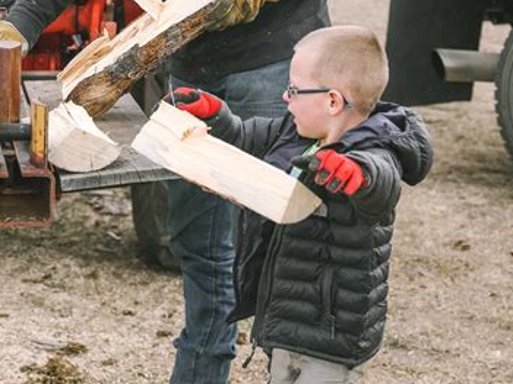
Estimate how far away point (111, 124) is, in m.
3.896
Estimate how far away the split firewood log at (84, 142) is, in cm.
376.0
